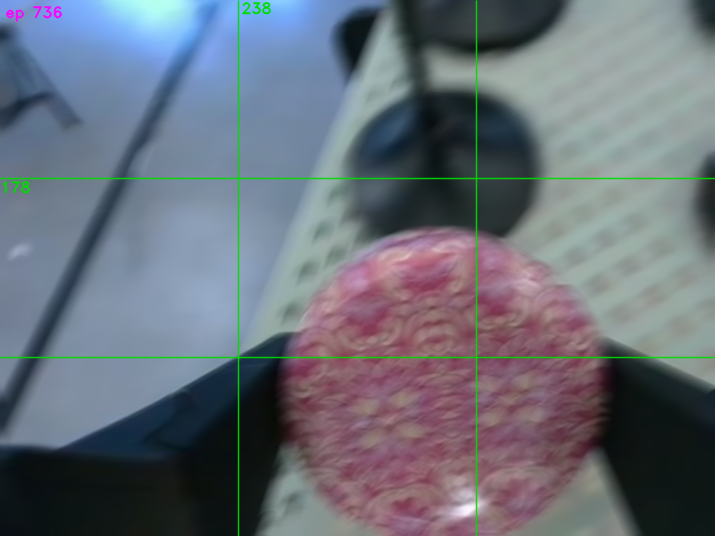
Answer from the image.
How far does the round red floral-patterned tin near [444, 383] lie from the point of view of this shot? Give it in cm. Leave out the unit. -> 8.6
